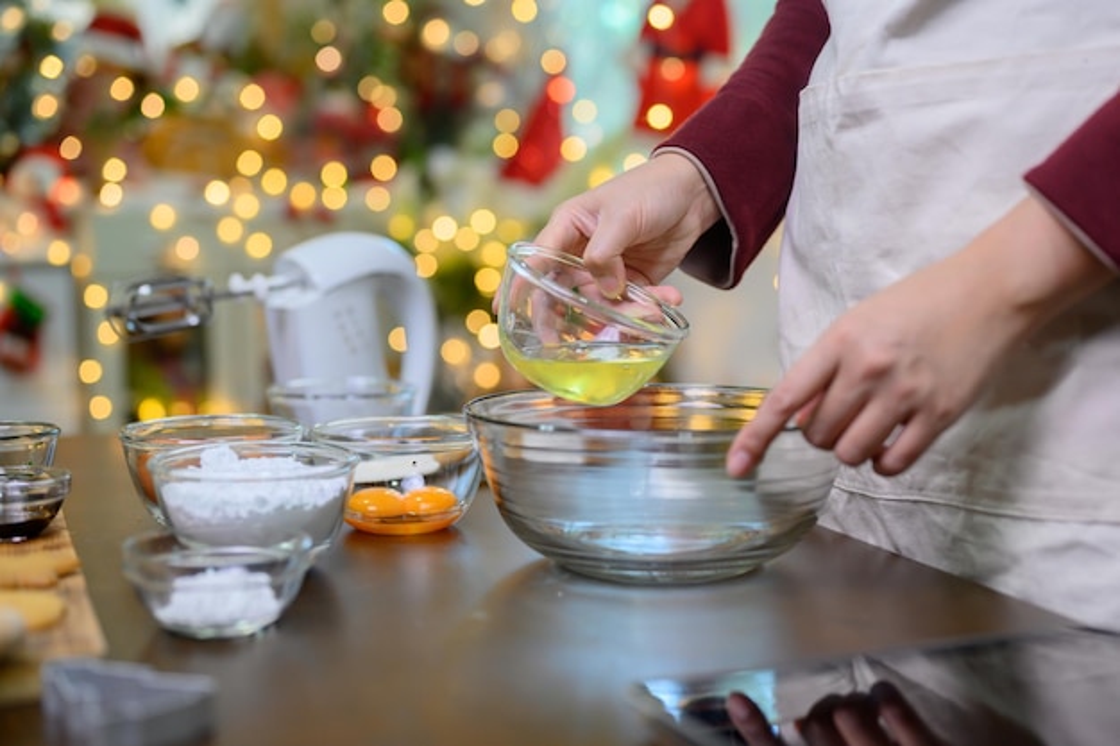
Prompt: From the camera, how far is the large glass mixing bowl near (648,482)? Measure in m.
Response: About 1.17 m

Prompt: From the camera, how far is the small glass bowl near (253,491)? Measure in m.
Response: About 1.18 m

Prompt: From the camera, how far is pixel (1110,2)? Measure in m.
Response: About 1.23 m

